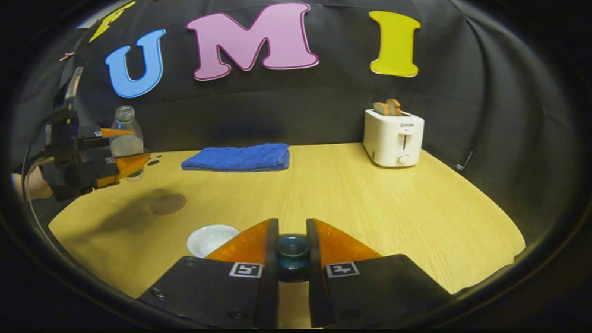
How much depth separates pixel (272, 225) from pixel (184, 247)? about 14.6 centimetres
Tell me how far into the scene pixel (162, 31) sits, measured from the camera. about 37.0 centimetres
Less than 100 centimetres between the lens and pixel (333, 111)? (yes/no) yes
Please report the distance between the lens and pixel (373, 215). about 34.8 centimetres
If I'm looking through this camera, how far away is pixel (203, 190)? about 46.5 centimetres
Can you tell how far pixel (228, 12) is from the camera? about 38.1 centimetres
